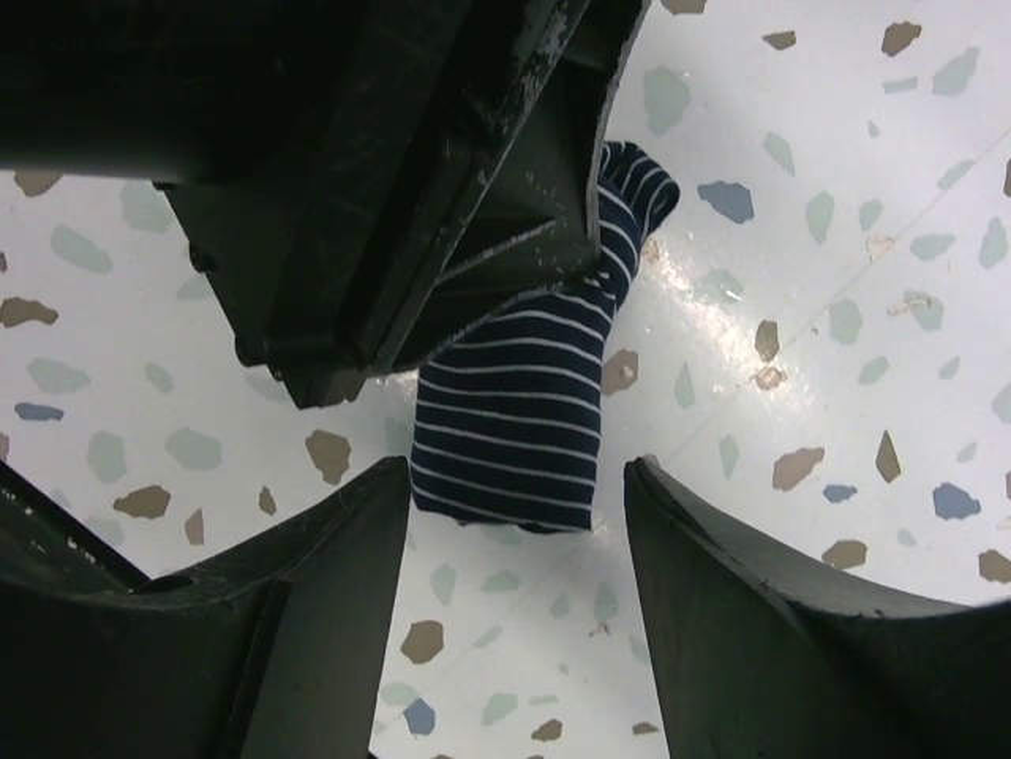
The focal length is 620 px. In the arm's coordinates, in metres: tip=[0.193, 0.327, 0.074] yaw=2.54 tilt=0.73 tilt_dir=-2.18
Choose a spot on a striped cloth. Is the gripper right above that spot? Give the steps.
Striped cloth: pixel (507, 422)
Spot straight below the gripper: (512, 453)
Gap right in the picture ≈ -0.001 m
Gap up in the picture ≈ 0.007 m
Picture right, in the arm's axes = (cos(yaw), sin(yaw)) = (cos(2.54), sin(2.54)) = (-0.824, 0.566)
Picture up, in the arm's axes = (-sin(yaw), cos(yaw)) = (-0.566, -0.824)
Move = gap right × picture right + gap up × picture up = -0.001 × (-0.824, 0.566) + 0.007 × (-0.566, -0.824) = (-0.003, -0.006) m
Target = tip + move = (0.193, 0.327) + (-0.003, -0.006) = (0.190, 0.321) m
Length of the move = √((-0.003)² + (-0.006)²) = 0.007 m
Lined up (within 0.02 m)? 0.007 < 0.02, so yes
